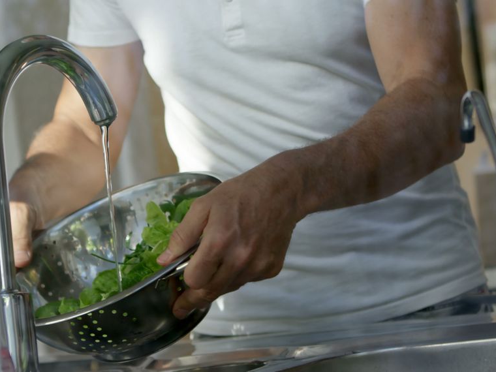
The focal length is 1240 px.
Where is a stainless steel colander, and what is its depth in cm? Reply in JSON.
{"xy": [79, 267], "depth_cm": 132.9}
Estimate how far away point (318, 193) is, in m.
1.184
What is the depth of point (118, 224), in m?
1.339
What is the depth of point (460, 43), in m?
1.205
